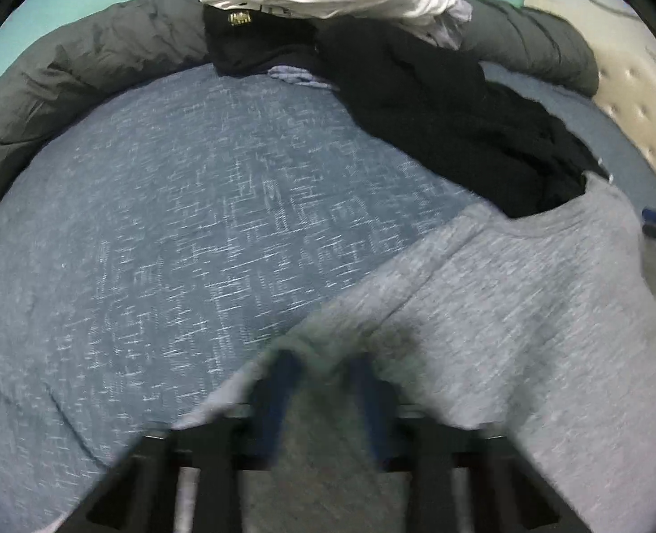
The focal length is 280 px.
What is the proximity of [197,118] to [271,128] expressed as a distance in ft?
0.303

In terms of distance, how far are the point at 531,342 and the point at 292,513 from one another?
0.161 meters

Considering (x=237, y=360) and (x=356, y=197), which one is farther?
(x=356, y=197)

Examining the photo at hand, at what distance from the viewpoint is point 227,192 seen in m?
0.189

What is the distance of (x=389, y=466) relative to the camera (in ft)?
0.206

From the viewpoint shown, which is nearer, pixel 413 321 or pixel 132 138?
pixel 413 321

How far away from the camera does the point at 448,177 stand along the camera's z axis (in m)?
0.208

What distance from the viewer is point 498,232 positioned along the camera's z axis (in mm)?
153

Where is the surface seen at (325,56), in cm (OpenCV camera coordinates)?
(-0.1, -24.5, 25.5)

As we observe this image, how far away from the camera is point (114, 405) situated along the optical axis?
0.366 ft

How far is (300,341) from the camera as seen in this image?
0.451 feet

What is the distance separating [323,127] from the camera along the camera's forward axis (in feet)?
0.765

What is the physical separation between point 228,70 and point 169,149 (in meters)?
0.175

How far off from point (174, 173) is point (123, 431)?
7.77 inches

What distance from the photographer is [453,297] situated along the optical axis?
139mm

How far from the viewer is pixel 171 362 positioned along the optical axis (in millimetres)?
129

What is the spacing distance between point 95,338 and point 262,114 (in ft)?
0.800

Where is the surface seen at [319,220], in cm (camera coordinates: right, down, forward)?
(-0.5, -3.0, 17.8)

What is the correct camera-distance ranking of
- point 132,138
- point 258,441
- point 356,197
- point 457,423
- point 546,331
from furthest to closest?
point 132,138 → point 356,197 → point 546,331 → point 457,423 → point 258,441

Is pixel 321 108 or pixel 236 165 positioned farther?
pixel 321 108

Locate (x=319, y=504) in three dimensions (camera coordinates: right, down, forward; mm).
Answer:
(-3, 109, 93)

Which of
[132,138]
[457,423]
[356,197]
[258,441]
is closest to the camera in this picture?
[258,441]

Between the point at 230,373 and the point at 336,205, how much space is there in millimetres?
124
